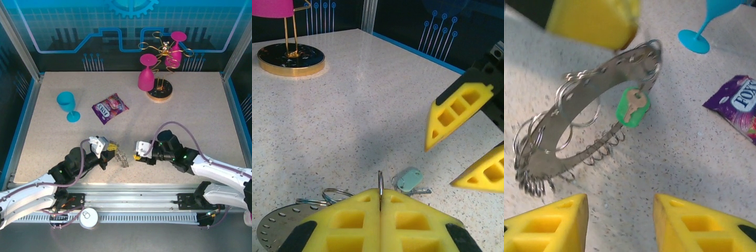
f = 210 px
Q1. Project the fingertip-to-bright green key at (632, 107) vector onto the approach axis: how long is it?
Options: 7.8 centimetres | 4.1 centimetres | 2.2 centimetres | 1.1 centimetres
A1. 7.8 centimetres

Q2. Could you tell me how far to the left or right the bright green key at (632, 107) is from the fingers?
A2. 1.0 centimetres to the right

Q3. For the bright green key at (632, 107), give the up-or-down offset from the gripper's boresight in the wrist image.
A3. 1.8 centimetres up

